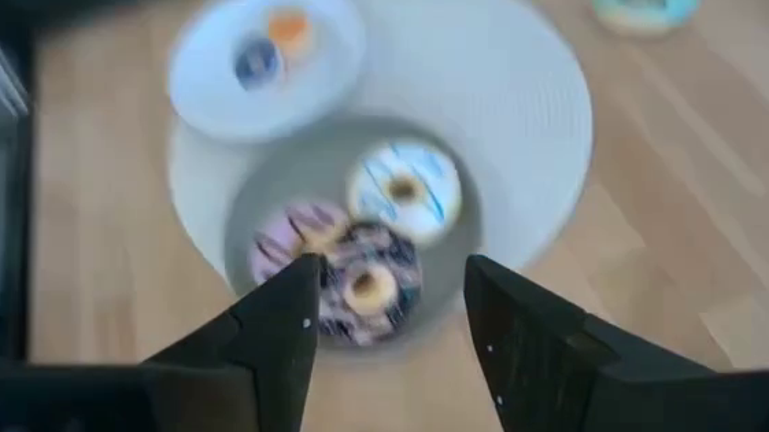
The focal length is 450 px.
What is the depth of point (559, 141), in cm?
35.0
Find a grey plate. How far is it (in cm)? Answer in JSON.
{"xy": [306, 168], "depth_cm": 37.2}
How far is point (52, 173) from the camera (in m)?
0.439
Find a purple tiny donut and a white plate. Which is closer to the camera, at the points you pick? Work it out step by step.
Purple tiny donut: pixel (306, 217), depth ≈ 32.9 cm
White plate: pixel (244, 117), depth ≈ 40.8 cm
Compare the depths: 32.9 < 40.8
Closer: purple tiny donut
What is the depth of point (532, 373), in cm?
7.4
